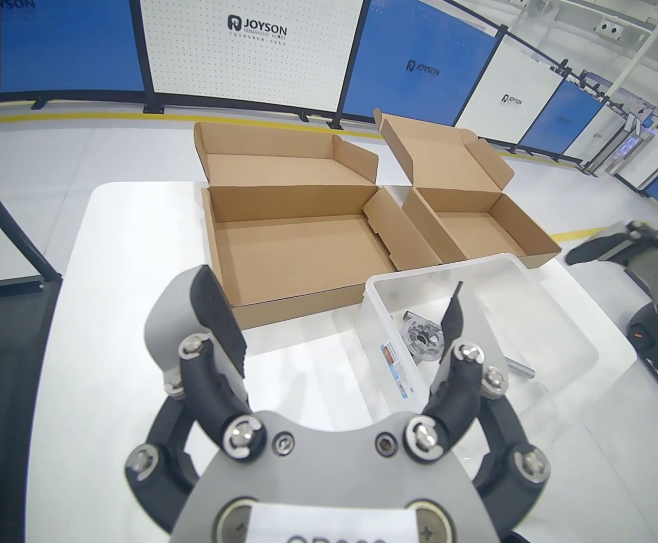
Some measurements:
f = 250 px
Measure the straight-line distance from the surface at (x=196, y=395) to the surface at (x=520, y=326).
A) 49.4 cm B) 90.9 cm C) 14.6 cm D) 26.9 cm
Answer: A
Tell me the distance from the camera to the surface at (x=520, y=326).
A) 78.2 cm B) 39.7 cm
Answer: B
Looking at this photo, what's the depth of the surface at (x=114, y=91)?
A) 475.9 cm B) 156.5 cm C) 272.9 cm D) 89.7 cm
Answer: B
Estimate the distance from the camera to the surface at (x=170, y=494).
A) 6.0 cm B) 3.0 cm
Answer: A
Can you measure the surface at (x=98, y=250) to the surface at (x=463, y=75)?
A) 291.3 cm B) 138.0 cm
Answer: A
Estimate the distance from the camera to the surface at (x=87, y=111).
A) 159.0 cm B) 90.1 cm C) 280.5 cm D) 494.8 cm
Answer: A
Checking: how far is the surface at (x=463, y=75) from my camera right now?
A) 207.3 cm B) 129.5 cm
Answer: A
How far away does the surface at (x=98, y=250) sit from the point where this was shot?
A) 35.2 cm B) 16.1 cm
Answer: A
